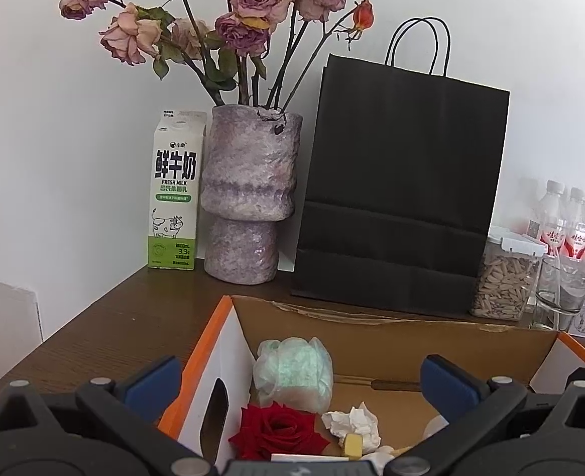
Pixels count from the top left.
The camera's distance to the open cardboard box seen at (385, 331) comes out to 301 millimetres.
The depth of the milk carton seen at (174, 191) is 511 millimetres.
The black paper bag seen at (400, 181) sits 468 millimetres from the camera.
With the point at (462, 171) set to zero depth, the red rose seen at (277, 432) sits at -247 millimetres.
